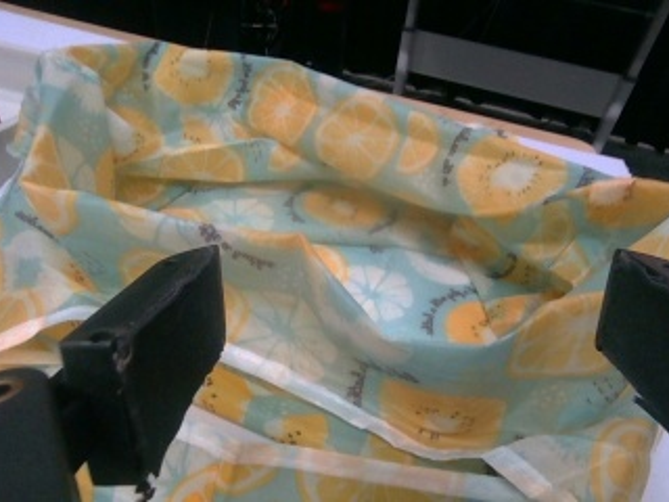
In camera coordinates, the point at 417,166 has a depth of 22.8 cm.
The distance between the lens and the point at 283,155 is 27.4 cm.
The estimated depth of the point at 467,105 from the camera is 212.8 cm.
